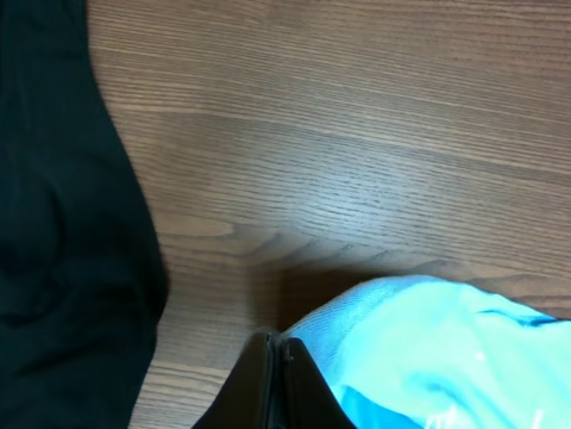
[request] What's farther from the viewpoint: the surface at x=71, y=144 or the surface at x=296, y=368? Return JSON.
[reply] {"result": "surface at x=71, y=144"}
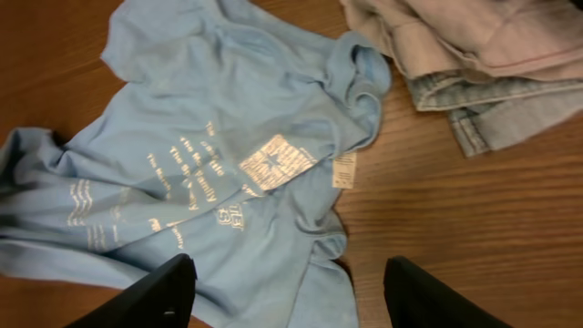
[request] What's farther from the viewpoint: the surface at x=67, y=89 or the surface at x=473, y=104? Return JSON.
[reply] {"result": "surface at x=67, y=89"}
